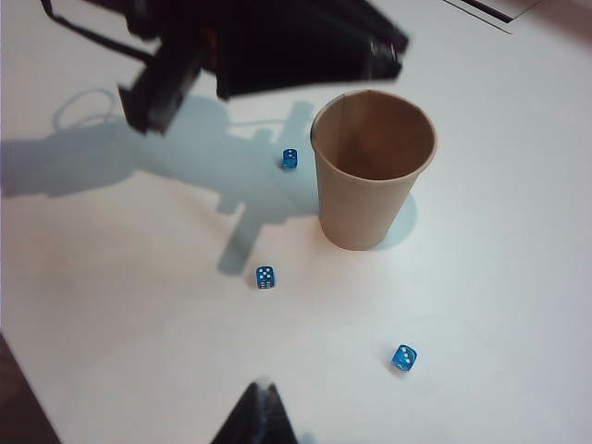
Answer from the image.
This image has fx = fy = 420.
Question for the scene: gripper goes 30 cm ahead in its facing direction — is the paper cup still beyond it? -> No
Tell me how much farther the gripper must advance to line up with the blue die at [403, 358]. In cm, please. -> About 11.4 cm
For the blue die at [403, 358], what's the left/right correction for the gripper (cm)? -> 6.9 cm to the right
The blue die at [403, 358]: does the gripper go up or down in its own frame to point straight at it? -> Down
